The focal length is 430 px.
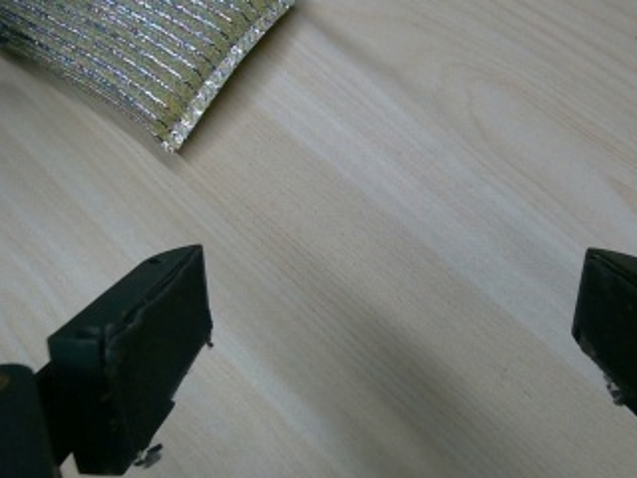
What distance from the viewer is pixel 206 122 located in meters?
0.190

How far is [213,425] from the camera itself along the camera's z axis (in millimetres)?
153

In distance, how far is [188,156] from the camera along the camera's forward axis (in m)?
0.186

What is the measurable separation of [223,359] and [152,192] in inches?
2.94

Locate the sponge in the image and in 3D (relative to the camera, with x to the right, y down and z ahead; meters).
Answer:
(150,50), at (-0.074, -0.084, 0.198)

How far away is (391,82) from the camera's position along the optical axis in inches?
7.35

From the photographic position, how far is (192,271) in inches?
3.51

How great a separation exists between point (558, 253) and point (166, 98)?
0.556ft

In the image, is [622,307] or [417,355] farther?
[417,355]

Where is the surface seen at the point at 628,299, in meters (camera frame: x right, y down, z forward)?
(0.055, 0.011, 0.073)

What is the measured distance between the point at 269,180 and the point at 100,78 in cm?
9.3

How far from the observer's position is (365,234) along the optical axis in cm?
16.8

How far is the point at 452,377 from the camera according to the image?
149 mm

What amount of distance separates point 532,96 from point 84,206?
19.3cm

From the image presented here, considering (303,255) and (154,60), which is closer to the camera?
(303,255)

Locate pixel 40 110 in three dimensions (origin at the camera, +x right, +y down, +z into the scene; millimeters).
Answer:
(-122, -57, 200)

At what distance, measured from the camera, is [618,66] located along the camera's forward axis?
17.8cm

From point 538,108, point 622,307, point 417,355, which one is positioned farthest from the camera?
point 538,108
